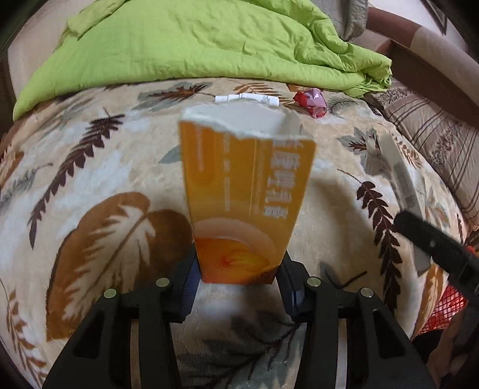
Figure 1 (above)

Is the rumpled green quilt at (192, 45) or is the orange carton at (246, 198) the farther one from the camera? The rumpled green quilt
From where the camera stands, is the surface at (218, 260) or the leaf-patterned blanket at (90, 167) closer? The surface at (218, 260)
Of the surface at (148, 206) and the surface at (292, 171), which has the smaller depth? The surface at (292, 171)
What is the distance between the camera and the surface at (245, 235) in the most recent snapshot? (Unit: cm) 8.1 cm
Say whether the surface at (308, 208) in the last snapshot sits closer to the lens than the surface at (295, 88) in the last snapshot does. Yes
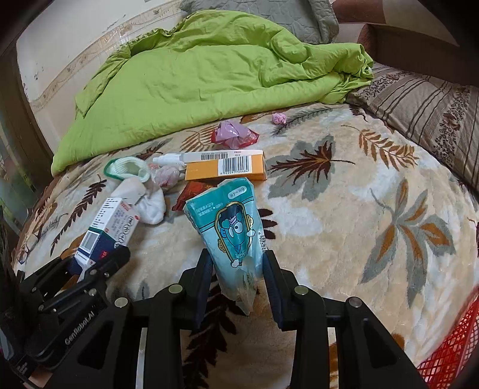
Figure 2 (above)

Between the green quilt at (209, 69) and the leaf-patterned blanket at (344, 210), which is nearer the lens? The leaf-patterned blanket
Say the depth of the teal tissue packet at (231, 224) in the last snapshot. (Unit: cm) 11.3 cm
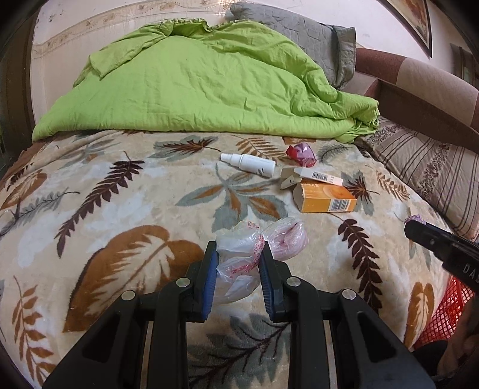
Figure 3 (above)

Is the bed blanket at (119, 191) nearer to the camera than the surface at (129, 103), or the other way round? The bed blanket at (119, 191)
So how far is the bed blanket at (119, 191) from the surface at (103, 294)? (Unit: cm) 16.6 cm
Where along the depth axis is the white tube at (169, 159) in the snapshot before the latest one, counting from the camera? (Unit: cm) 30.4 cm
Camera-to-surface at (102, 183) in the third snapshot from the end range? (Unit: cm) 15.2 cm
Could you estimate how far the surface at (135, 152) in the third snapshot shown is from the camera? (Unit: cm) 33.6 cm
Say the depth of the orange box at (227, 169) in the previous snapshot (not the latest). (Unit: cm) 22.3 cm
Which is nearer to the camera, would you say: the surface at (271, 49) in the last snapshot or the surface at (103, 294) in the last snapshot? The surface at (103, 294) in the last snapshot
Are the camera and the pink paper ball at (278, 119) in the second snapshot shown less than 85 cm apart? Yes
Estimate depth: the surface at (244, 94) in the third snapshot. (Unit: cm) 49.8 cm
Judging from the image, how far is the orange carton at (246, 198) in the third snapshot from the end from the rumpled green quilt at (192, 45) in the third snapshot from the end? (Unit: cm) 45.7 cm
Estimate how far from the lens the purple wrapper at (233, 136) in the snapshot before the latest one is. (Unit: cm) 28.6 cm
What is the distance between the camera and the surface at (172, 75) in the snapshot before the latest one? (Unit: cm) 45.6 cm
